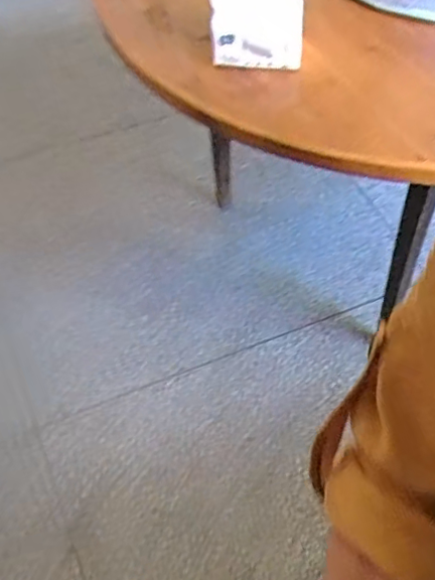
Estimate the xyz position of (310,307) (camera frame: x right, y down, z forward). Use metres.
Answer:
(0.248, 0.051, 1.576)

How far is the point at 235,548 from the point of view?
114.5cm

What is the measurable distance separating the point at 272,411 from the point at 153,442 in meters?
0.28

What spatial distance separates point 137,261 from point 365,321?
2.162 feet

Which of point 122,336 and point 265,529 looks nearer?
point 265,529

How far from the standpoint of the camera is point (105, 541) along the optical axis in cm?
117.2

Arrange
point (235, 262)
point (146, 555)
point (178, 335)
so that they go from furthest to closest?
point (235, 262) > point (178, 335) > point (146, 555)

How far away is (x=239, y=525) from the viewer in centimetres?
117.5

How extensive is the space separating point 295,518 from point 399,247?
0.61m

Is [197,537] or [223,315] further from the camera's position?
[223,315]

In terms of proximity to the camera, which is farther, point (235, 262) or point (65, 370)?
point (235, 262)

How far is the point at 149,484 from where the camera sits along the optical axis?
1.26 m

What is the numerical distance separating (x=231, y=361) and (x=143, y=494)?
0.40 metres

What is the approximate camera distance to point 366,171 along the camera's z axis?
89.7cm

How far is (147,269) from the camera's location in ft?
5.69

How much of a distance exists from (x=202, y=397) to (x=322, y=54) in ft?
2.48

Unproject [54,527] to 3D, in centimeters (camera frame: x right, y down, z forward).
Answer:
(-34.1, 49.5, 121.4)

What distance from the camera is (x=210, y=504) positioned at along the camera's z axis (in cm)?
121.1

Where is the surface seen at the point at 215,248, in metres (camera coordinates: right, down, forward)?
(0.001, -0.107, 1.755)

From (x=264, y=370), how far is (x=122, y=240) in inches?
22.69

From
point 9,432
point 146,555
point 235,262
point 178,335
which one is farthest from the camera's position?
point 235,262

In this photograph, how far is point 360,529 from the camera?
279 millimetres

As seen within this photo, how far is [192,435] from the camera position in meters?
1.33
